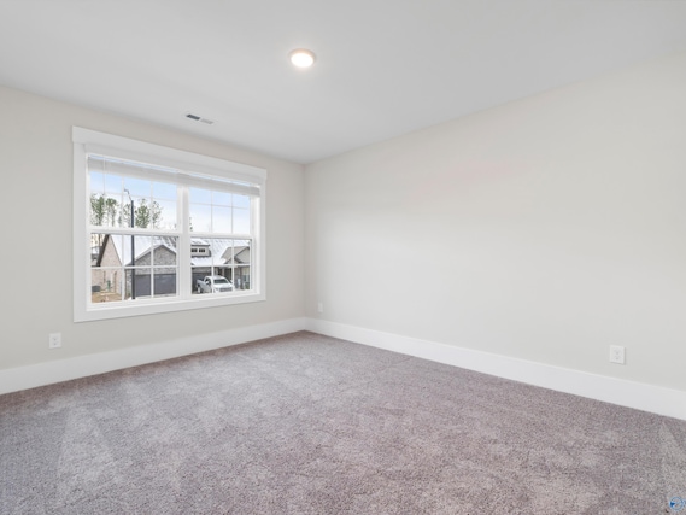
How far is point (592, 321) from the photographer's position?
259 cm

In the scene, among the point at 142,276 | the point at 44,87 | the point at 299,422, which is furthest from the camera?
the point at 142,276

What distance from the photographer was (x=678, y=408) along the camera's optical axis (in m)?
2.27

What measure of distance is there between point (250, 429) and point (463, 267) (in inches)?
91.2

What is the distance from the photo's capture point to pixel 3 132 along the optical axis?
102 inches

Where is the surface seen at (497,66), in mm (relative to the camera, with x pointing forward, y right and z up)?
(2416, 1077, 1335)

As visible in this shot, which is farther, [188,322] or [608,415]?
[188,322]

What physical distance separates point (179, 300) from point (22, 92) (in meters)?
2.20

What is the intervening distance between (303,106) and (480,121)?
1.62 m

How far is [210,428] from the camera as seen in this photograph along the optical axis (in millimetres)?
2110

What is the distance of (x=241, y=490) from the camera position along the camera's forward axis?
1559 millimetres

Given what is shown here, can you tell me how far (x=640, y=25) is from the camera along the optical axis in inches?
79.4

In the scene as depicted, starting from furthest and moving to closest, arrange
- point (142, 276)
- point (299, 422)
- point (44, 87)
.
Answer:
1. point (142, 276)
2. point (44, 87)
3. point (299, 422)

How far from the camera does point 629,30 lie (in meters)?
2.06

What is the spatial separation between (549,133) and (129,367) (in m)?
4.24

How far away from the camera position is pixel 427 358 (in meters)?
3.52

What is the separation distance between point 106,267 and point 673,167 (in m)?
4.58

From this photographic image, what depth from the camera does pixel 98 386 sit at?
8.94 feet

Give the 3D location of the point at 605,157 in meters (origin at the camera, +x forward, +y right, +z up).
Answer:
(2.53, 1.91, 0.73)

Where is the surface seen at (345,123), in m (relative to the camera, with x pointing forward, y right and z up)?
(3.42, 0.02, 1.34)

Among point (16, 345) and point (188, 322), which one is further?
point (188, 322)

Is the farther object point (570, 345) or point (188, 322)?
point (188, 322)

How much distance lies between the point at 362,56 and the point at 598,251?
2204mm
